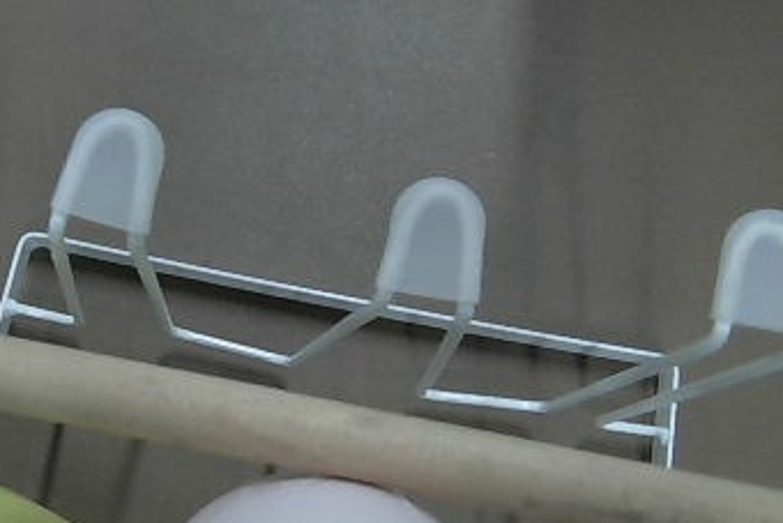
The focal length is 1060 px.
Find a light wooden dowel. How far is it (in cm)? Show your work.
Pixel: (28, 379)
Endpoints: (386, 484), (400, 416)
Size in the image = sqrt((400 - 386)**2 + (484 - 416)**2) = 69 px
Actual size ~ 1.2 cm
Distance = focal length * actual size / size in the image = 1060 * 1.2 / 69 = 18.4 cm
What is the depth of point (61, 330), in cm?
36.8
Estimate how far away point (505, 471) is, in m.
0.186
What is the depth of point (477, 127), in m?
0.389
